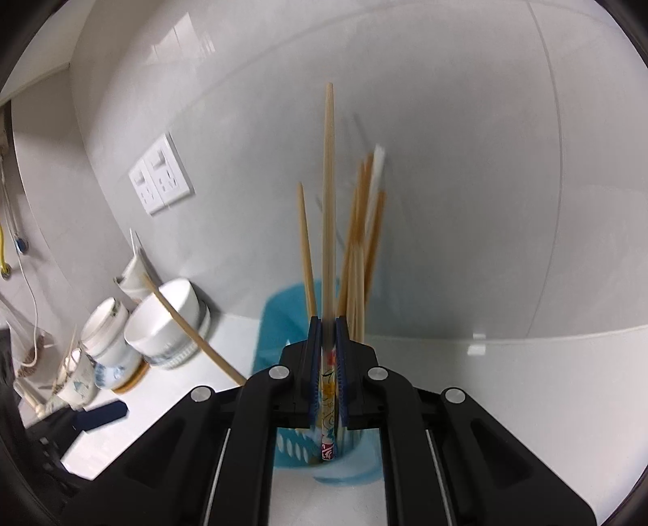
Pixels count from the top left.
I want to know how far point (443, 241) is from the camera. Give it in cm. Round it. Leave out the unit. 20
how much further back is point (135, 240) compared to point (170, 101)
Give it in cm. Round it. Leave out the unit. 25
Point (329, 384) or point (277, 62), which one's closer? point (329, 384)
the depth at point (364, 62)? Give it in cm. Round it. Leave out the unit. 13
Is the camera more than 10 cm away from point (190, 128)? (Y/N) Y.
